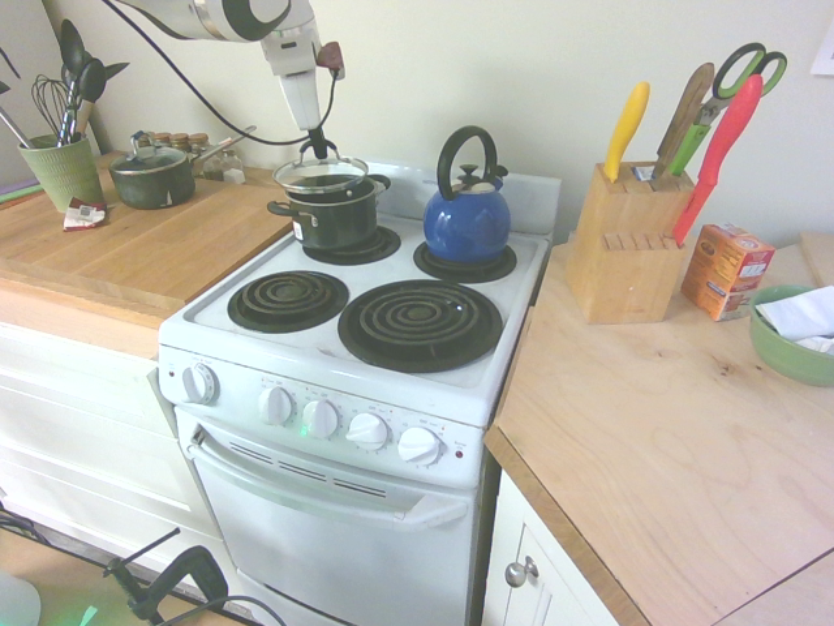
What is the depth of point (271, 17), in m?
0.627
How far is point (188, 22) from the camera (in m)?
0.631
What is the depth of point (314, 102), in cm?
71.3
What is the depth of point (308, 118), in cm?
72.5
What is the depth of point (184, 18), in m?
0.628
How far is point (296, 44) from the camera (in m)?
0.693
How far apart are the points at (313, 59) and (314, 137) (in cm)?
16.1
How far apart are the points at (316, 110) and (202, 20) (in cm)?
17.1
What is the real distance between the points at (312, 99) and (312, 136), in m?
0.125
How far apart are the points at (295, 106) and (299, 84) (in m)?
0.030
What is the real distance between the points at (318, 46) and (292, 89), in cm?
8.3
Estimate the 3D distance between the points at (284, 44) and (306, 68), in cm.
4.7
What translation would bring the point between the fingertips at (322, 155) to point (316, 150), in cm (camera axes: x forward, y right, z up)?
-2.0, -0.7, 0.3
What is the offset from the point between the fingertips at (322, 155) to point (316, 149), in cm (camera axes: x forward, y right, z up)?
-2.2, -0.7, 0.4
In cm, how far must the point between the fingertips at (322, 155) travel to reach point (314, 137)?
4.5
